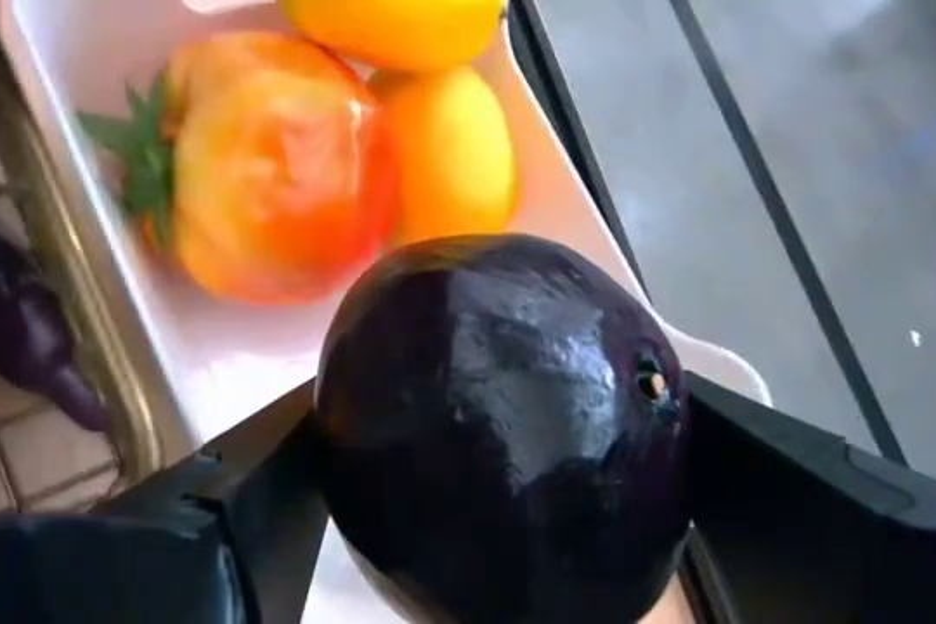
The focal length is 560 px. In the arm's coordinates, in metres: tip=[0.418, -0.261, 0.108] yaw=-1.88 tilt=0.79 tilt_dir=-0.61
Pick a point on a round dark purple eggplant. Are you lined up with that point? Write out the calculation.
Round dark purple eggplant: at (500, 423)
Spot straight below the gripper: (495, 410)
Error right in the picture ≈ -0.015 m
Error up in the picture ≈ -0.010 m
Picture right, in the arm's axes = (cos(yaw), sin(yaw)) = (cos(-1.88), sin(-1.88)) = (-0.304, -0.953)
Picture up, in the arm's axes = (-sin(yaw), cos(yaw)) = (0.953, -0.304)
Move = error right * picture right + error up * picture up = -0.015 * (-0.304, -0.953) + (-0.010) * (0.953, -0.304) = (-0.005, 0.017) m
Goal = tip + move = (0.418, -0.261) + (-0.005, 0.017) = (0.413, -0.244) m
Distance to move = sqrt((-0.005)^2 + 0.017^2) = 0.018 m
Lined up (within 0.02 m)? 0.018 < 0.02, so yes
